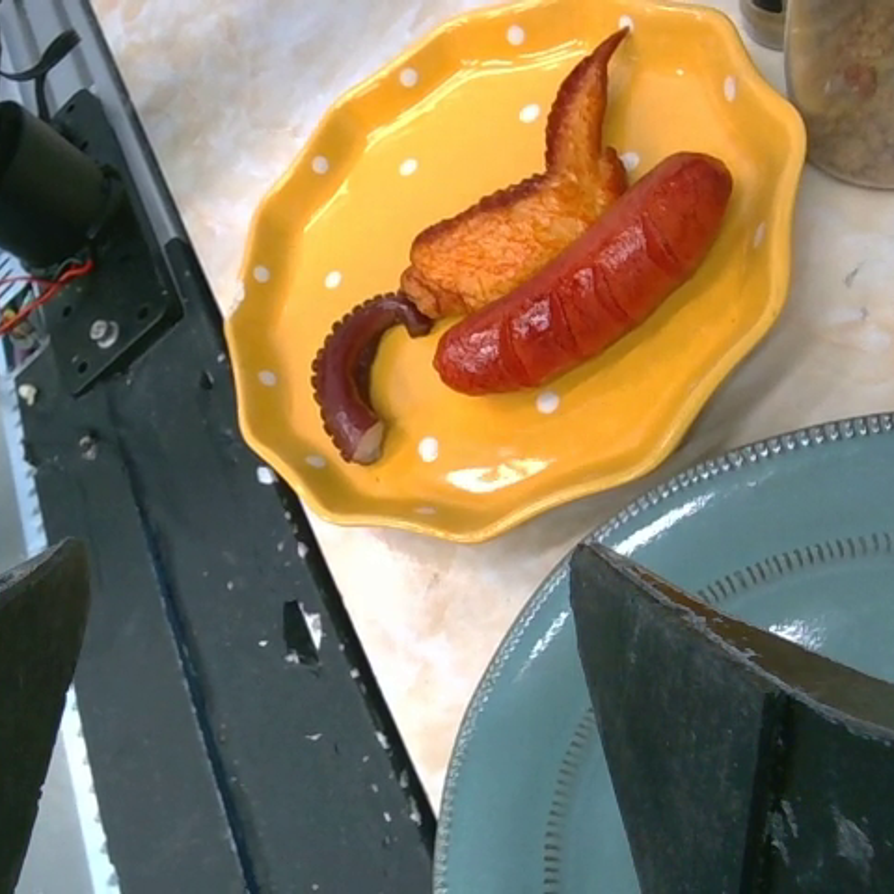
| width of the sausage located at (636,256) in scene (cm) | 2.8 |
| the sausage located at (636,256) camera depth (cm) | 21.4 |
| distance from the yellow dotted plate located at (427,138) to the sausage located at (636,256) (cm) | 12.1 |
